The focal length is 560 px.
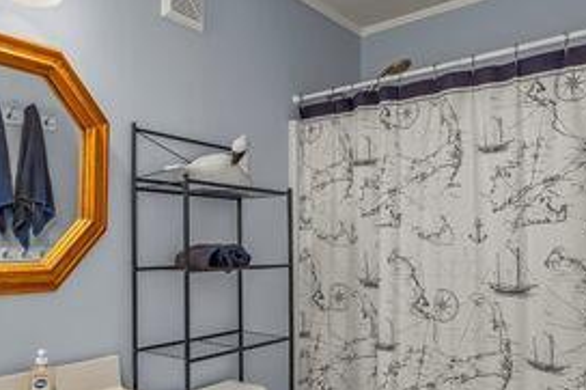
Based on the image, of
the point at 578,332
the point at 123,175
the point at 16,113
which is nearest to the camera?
the point at 16,113

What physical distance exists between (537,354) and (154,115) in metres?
1.51

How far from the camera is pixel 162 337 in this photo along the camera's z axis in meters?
1.79

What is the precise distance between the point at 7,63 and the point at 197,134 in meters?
0.76

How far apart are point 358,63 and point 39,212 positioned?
210cm

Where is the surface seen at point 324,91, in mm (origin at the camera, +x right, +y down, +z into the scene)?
(96, -440, 2680)

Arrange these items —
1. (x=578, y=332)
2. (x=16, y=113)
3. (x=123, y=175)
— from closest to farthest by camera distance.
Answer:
(x=16, y=113) < (x=123, y=175) < (x=578, y=332)

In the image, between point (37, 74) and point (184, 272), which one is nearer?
point (37, 74)

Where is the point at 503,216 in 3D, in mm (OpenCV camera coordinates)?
(681, 95, 2186)

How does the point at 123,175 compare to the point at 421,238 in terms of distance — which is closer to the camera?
the point at 123,175

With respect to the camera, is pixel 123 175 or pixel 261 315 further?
pixel 261 315

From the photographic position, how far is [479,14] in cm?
289

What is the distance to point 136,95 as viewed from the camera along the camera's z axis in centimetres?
180

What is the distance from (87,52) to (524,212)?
60.3 inches

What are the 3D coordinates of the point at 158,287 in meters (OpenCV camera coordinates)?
(-0.45, 0.31, 1.80)

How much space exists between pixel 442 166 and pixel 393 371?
0.79 metres

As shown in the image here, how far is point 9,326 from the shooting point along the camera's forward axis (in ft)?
4.33

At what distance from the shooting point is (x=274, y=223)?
2465 millimetres

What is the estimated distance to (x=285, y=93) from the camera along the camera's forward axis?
2555 mm

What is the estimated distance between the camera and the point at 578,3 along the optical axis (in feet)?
8.87

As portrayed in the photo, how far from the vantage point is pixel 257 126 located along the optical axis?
2367mm

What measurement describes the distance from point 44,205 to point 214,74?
2.99 feet

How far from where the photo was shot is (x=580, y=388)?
6.62 feet
